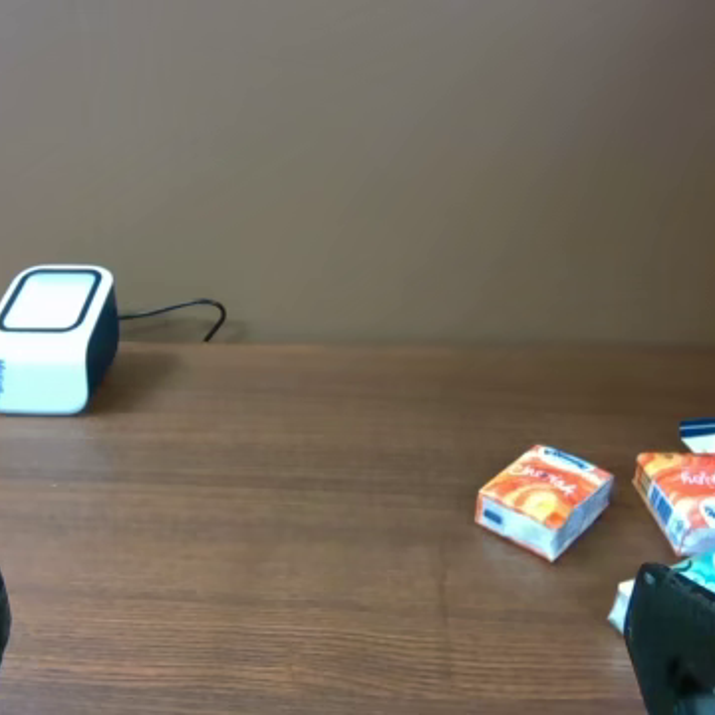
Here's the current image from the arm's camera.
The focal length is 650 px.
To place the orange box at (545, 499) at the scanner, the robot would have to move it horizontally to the left in the image.
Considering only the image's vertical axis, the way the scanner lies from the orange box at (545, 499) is up.
